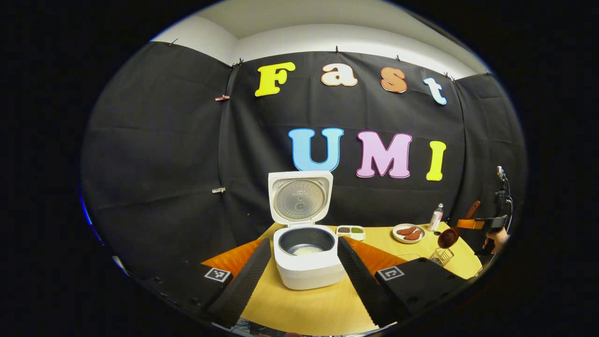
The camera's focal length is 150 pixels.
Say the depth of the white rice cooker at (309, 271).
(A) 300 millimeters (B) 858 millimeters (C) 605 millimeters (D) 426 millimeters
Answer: (A)
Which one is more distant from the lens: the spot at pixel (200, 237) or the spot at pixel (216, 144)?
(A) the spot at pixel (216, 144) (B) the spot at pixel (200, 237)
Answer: (A)
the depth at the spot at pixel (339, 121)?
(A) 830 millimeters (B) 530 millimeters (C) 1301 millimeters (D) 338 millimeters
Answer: (A)
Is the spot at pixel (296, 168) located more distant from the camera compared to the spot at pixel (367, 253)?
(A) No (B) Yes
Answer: (B)
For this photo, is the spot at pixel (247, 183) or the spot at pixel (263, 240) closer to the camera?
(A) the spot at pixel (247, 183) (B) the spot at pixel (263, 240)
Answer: (B)
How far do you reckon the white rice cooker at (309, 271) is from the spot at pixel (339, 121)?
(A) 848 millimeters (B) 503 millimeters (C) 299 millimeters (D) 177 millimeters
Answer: (A)
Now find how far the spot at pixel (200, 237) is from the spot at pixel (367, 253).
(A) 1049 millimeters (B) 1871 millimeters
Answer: (A)
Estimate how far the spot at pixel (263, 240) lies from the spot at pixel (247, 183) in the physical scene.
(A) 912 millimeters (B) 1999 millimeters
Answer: (A)
